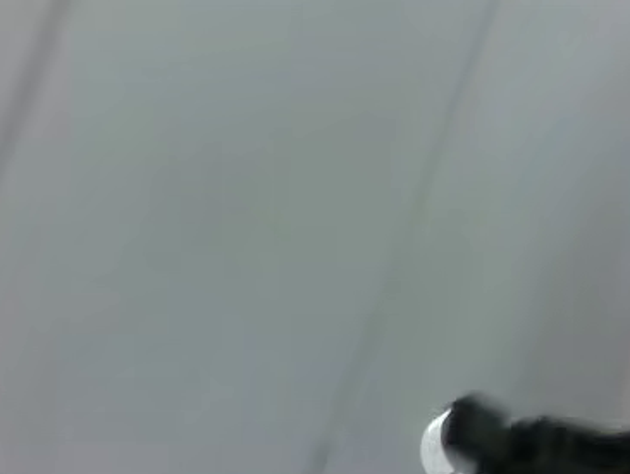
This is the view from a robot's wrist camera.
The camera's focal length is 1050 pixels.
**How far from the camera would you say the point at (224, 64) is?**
22.1 inches

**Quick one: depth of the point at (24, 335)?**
19.9 inches

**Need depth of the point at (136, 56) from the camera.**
20.1 inches

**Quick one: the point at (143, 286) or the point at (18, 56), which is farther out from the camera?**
the point at (143, 286)

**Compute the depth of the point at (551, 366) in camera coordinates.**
43.2 inches

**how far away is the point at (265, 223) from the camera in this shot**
24.9 inches

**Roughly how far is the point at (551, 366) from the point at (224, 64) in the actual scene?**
25.7 inches

